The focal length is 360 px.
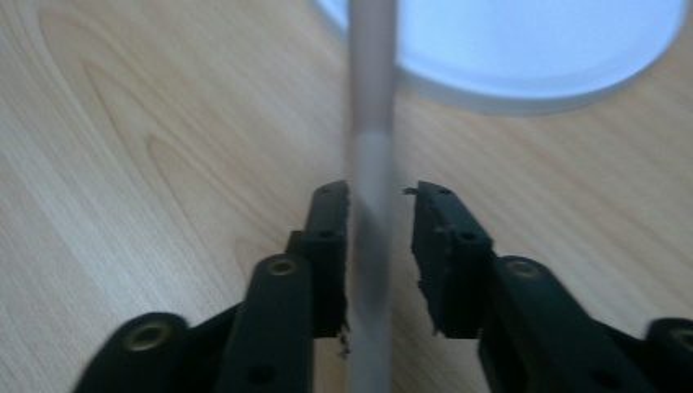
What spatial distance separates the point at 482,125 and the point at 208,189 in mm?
121

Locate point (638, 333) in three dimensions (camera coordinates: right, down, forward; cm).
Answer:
(11.0, 5.2, 13.3)

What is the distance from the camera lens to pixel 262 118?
0.153m

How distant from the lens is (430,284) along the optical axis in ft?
0.274

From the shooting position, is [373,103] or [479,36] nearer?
[373,103]

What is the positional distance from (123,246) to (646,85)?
0.805 feet

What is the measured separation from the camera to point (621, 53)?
0.166 metres

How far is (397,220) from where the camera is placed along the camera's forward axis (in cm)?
14.1

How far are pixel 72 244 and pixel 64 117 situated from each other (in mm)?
56

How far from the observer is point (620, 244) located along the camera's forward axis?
0.144m

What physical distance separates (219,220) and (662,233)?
0.594 ft

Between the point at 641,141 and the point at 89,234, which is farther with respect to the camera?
the point at 641,141

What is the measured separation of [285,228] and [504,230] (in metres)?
0.088

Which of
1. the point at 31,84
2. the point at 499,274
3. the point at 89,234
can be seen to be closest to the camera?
the point at 499,274

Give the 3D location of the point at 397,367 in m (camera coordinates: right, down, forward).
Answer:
(0.018, 0.059, 0.123)

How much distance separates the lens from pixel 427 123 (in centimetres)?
15.8

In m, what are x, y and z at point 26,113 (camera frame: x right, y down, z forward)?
(-0.132, -0.034, 0.146)

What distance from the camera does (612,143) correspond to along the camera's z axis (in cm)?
16.1

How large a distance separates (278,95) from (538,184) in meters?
0.119

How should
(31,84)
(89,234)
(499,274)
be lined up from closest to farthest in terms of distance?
(499,274), (89,234), (31,84)

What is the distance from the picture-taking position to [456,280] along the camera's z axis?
7.5 cm

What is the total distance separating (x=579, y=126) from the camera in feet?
0.534

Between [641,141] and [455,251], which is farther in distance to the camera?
[641,141]
